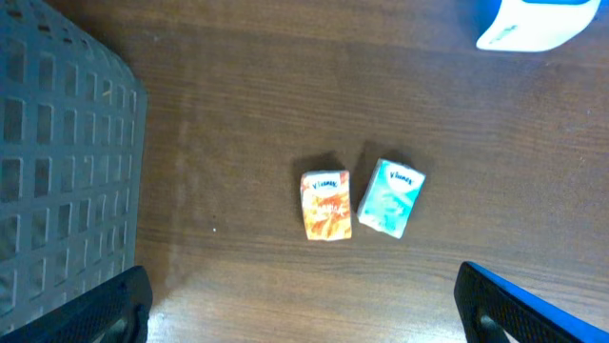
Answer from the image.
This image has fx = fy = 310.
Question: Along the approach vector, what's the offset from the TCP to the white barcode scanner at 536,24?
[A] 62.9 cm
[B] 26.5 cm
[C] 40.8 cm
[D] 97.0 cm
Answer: [B]

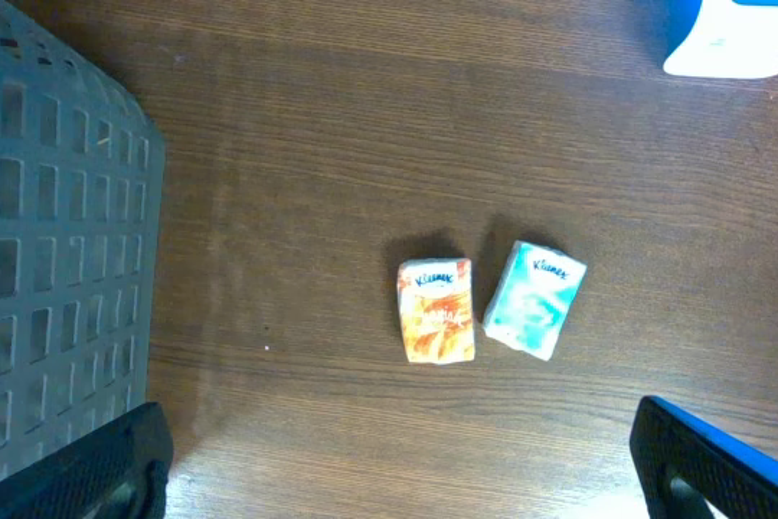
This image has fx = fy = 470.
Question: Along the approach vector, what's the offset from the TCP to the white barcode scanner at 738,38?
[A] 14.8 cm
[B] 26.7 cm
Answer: [B]

